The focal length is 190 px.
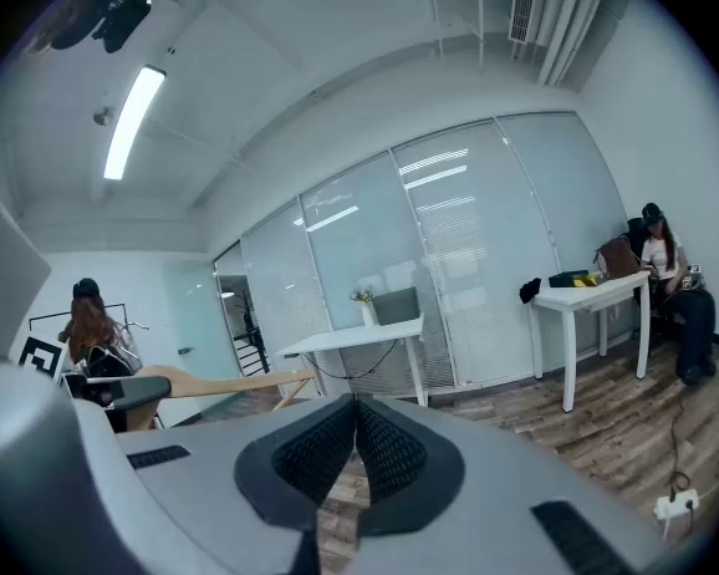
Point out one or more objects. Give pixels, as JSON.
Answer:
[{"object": "hanger", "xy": [215, 385]}]

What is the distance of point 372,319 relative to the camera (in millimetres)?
1601

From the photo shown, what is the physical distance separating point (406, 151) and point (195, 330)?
11.613 ft

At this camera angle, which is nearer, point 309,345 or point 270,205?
point 309,345

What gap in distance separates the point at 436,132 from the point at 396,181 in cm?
67.0

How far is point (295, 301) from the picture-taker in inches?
82.21

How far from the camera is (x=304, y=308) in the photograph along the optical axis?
204.5 centimetres

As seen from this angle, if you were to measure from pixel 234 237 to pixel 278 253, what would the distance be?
97.1 cm

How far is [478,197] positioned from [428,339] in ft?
4.410

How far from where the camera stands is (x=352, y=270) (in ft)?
6.029

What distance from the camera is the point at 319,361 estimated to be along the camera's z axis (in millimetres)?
1992

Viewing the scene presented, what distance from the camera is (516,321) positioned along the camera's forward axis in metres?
1.322

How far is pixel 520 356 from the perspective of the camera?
1.300m

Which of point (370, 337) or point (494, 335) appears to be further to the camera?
point (494, 335)

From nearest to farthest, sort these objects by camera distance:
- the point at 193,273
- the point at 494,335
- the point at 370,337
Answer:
1. the point at 370,337
2. the point at 494,335
3. the point at 193,273

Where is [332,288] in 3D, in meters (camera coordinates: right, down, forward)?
(-0.275, 0.006, 1.916)

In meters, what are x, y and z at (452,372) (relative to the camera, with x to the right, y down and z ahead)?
(0.853, 0.778, 1.529)

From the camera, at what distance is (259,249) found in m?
2.286
